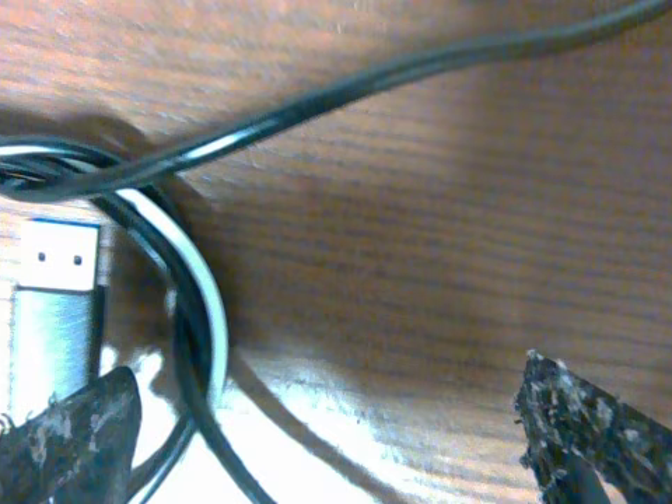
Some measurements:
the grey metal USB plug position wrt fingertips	left 6.0 cm, then up 1.8 cm, then forward 1.8 cm
